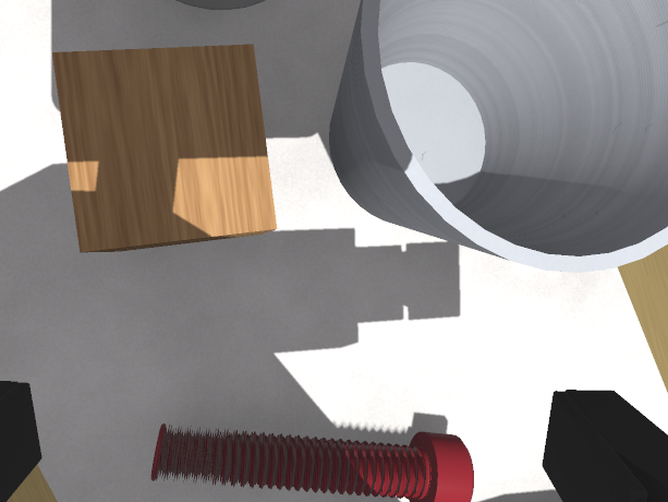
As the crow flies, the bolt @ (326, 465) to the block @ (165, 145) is 100 mm.
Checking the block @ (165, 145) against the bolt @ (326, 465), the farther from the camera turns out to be the bolt.
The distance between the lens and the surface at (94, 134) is 111 mm.
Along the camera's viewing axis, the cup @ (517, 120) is 161 mm out.
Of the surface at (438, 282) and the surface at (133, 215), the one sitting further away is the surface at (438, 282).
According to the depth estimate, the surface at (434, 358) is 176 mm from the camera.
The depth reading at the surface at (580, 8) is 127 mm.
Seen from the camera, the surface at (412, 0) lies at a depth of 131 mm.
